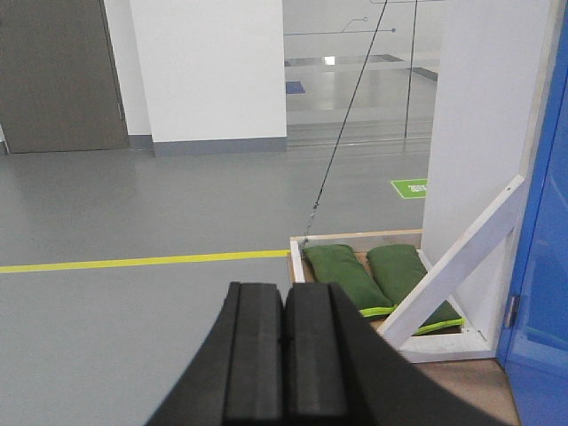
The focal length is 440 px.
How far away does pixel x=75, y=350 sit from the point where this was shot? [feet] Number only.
4.6
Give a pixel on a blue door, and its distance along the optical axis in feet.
x=542, y=265, 3.3 feet
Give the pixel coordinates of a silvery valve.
not in view
